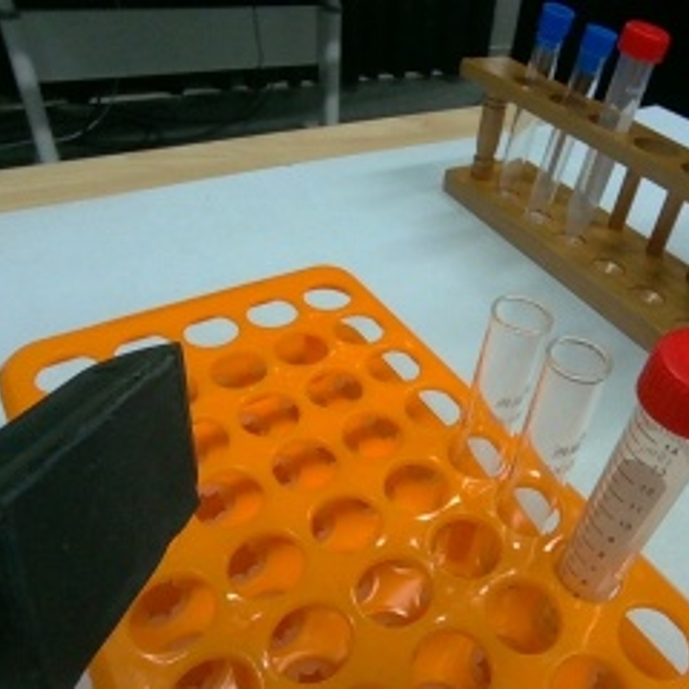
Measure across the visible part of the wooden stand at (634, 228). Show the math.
Physical size ≈ 8.8 cm
Edge pixels: (595, 304), (678, 143)
Size in pixels = √((678 − 595)² + (304 − 143)²) = 181 px
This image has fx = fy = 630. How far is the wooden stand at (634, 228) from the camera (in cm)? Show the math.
Distance = focal length × physical size ÷ size in pixels = 630 × 8.8 ÷ 181 = 30.6 cm
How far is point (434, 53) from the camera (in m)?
2.50
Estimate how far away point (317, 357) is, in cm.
21.9
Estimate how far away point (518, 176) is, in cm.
40.2
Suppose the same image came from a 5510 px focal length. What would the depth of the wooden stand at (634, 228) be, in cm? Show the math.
Distance = focal length × physical size ÷ size in pixels = 5510 × 8.8 ÷ 181 = 267.9 cm
